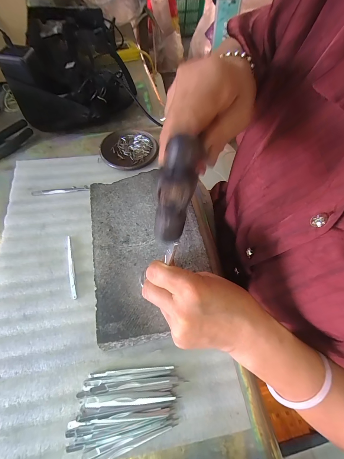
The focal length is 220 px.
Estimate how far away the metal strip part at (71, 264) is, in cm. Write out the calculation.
Edge pixels: (68, 236), (74, 299)
Physical size across the line of sight ≈ 9.8 cm
Size in pixels = √((74 - 68)² + (299 - 236)²) = 63 px
Distance from the camera = focal length × physical size / size in pixels = 220 × 9.8 / 63 = 34.2 cm
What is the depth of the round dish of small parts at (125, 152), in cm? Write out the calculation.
Edge pixels: (99, 150), (158, 150)
Physical size across the line of sight ≈ 12.0 cm
Size in pixels = 158 - 99 = 59 px
Distance from the camera = focal length × physical size / size in pixels = 220 × 12.0 / 59 = 44.7 cm
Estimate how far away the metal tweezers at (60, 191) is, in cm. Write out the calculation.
Edge pixels: (31, 194), (89, 188)
Physical size across the line of sight ≈ 10.6 cm
Size in pixels = √((89 - 31)² + (194 - 188)²) = 58 px
Distance from the camera = focal length × physical size / size in pixels = 220 × 10.6 / 58 = 40.2 cm
